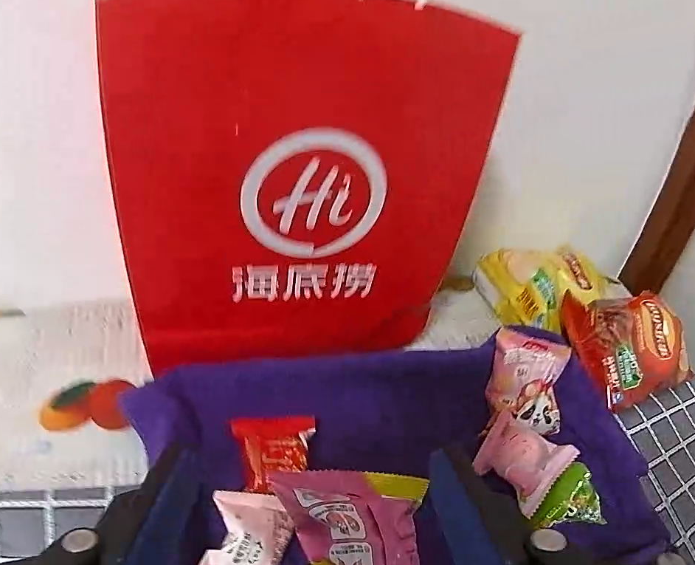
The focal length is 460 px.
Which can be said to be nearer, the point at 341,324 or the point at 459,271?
the point at 341,324

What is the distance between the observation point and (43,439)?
25.7 cm

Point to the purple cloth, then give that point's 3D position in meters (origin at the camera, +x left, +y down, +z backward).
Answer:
(379,404), at (-0.024, 0.089, -0.324)

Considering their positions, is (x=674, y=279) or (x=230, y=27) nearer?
(x=230, y=27)

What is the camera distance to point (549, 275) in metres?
0.428

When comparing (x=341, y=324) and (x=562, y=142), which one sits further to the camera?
(x=562, y=142)

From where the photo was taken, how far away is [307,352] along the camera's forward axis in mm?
340

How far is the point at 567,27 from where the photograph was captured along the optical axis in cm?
35.8

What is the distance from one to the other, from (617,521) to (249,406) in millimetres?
292

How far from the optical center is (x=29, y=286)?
0.339 m

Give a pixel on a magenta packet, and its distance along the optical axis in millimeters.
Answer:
[364, 554], 183 millimeters

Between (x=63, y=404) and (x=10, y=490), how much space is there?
8.3 centimetres

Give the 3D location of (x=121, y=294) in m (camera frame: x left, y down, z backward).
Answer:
(0.208, 0.007, -0.382)

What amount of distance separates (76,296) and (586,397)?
1.509 ft

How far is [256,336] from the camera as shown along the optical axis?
0.318 meters

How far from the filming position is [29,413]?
0.269 metres

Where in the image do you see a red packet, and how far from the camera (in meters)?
(274, 448), 0.267 meters

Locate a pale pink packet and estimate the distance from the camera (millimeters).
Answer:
(244,554), 206 millimeters

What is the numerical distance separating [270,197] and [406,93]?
0.310ft

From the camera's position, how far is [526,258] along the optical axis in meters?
0.445

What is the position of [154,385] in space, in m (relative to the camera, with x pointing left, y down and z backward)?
(0.126, 0.066, -0.272)
